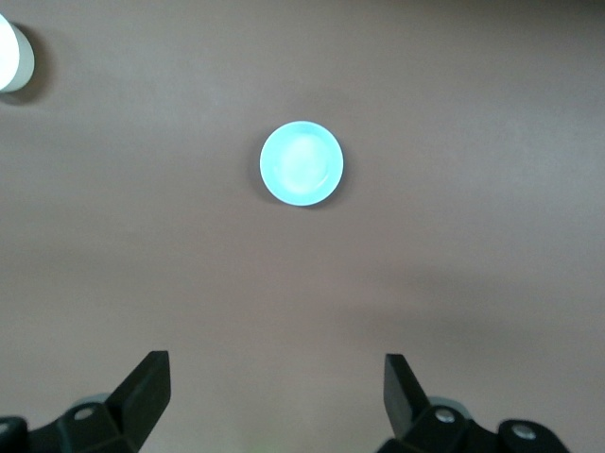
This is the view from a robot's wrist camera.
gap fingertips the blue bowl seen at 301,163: 43 cm
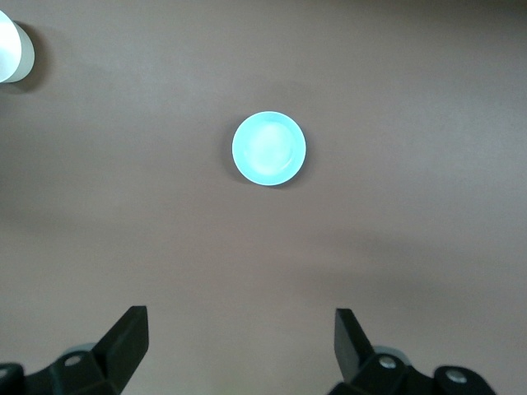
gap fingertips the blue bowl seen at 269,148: 42 cm
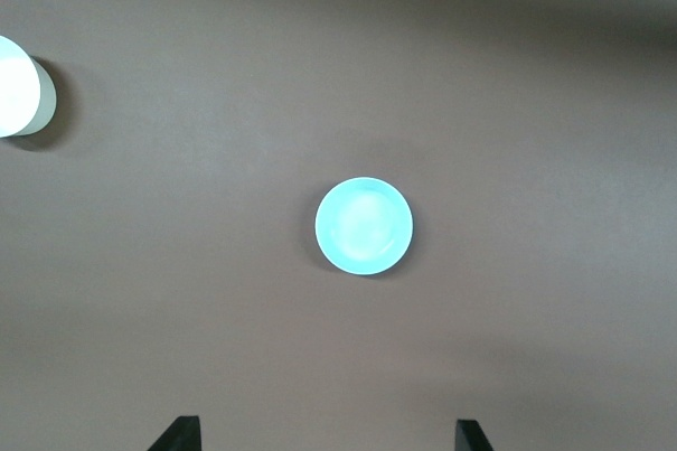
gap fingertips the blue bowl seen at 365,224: 43 cm
